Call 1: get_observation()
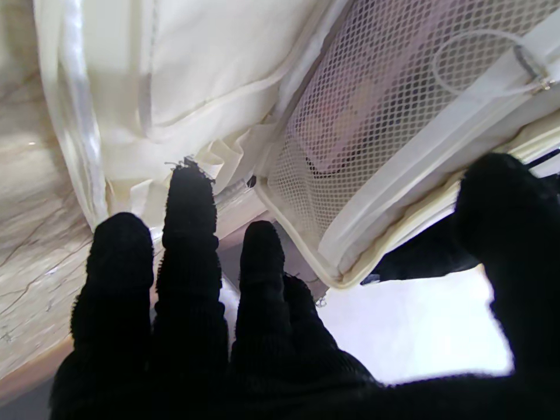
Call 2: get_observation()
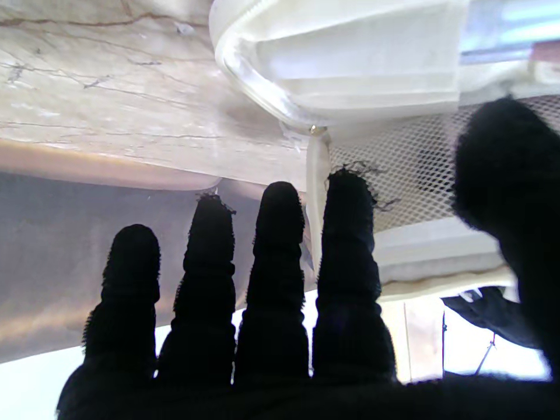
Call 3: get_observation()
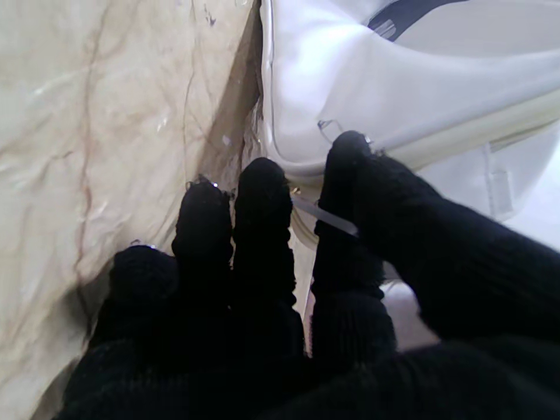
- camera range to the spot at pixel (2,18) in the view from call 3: 6.7cm
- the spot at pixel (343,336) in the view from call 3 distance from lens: 9.2cm
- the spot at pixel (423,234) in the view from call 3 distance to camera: 7.1cm
